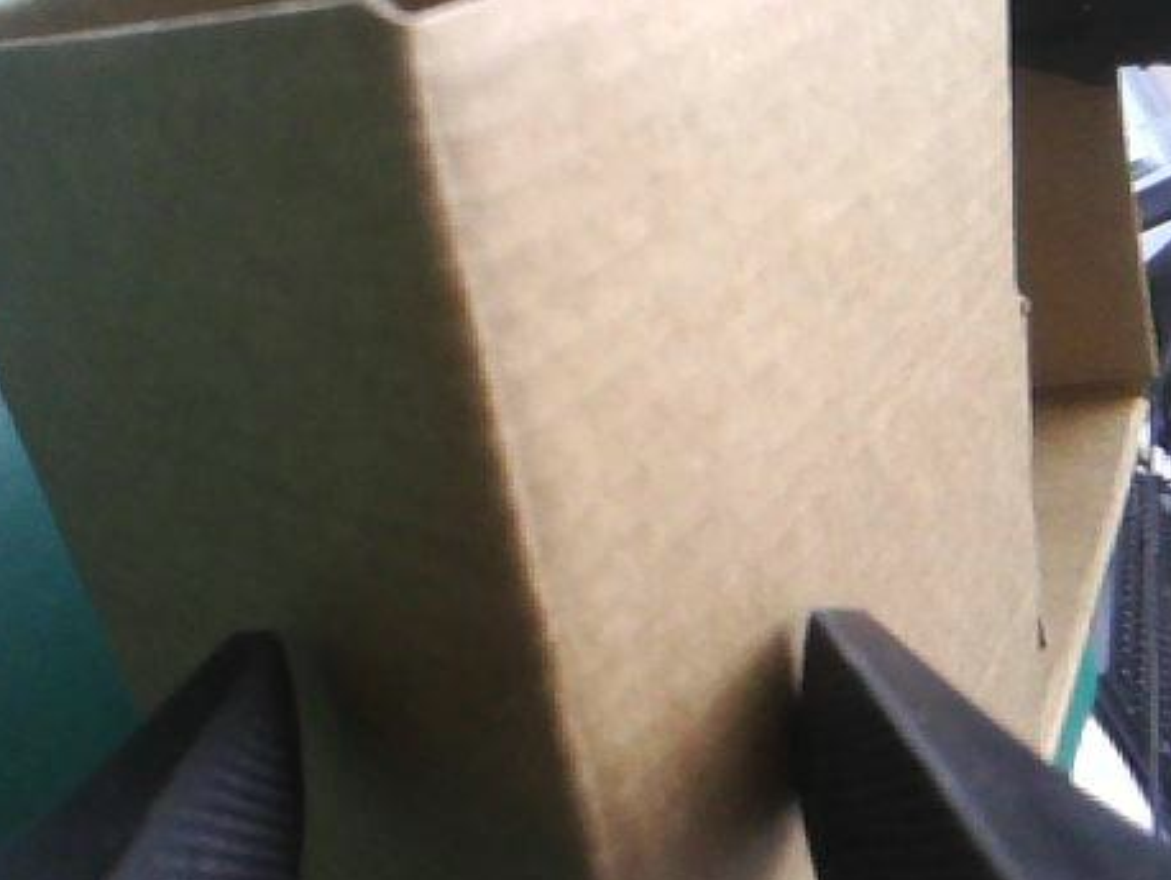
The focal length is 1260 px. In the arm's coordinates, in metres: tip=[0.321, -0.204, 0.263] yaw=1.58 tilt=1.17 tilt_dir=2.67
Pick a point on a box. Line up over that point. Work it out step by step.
Box: at (481, 246)
Where the gripper would land: (549, 714)
Gap right in the picture: about -0.043 m
Gap up in the picture: about 0.012 m
Picture right, in the arm's axes = (cos(yaw), sin(yaw)) = (cos(1.58), sin(1.58)) = (-0.009, 1.000)
Picture up, in the arm's axes = (-sin(yaw), cos(yaw)) = (-1.000, -0.009)
Move = gap right * picture right + gap up * picture up = -0.043 * (-0.009, 1.000) + 0.012 * (-1.000, -0.009) = (-0.012, -0.043) m
Target = tip + move = (0.321, -0.204) + (-0.012, -0.043) = (0.309, -0.247) m
Length of the move = sqrt((-0.012)^2 + (-0.043)^2) = 0.045 m
Lined up before moving (within 0.02 m)? 0.045 >= 0.02, so no
